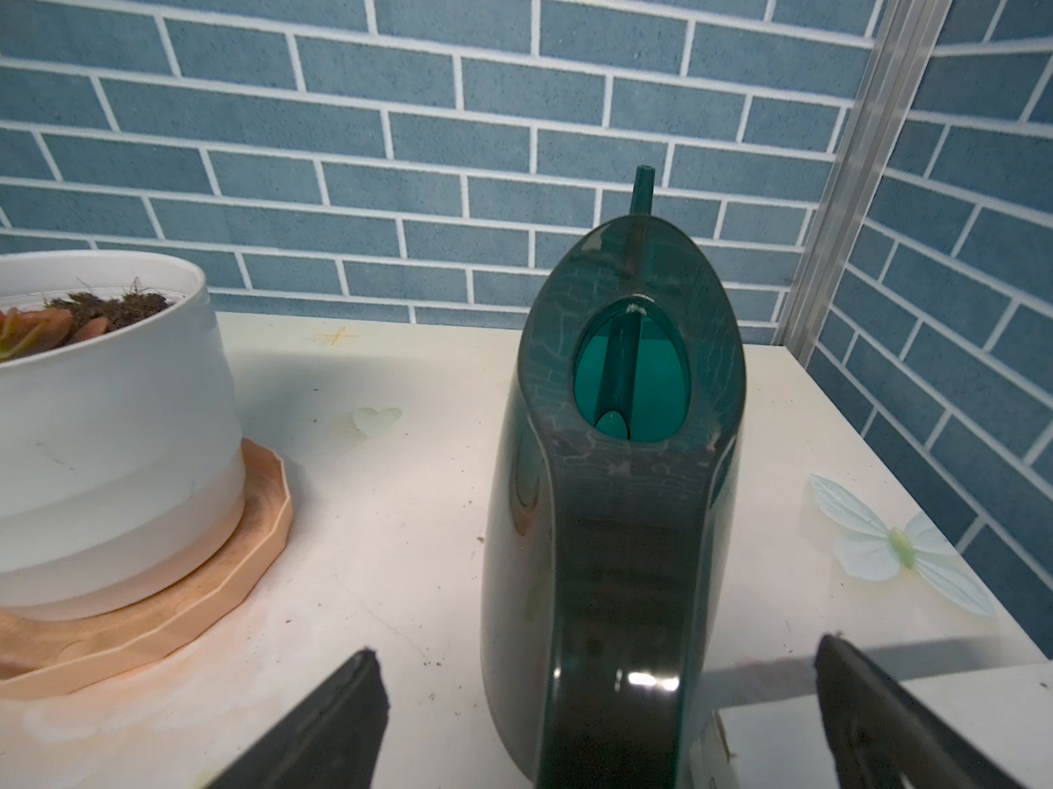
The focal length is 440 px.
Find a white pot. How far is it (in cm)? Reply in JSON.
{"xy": [98, 472], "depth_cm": 16.1}
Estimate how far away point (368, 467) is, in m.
0.28
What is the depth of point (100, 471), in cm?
16.1
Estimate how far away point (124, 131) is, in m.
0.39
